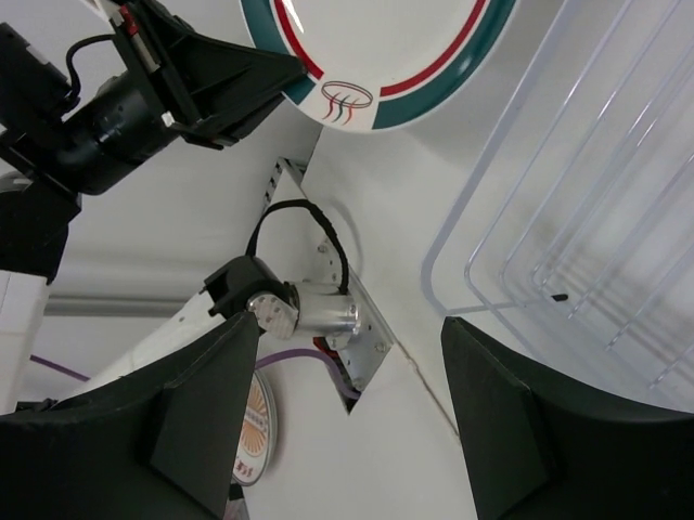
To reach the dish rack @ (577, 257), the hand has to go right.
The large white plate @ (386, 60) lies roughly 18.6 centimeters from the fingertips.
The dish rack lies ahead of the gripper tips, along the gripper axis, by 12.1 centimeters.
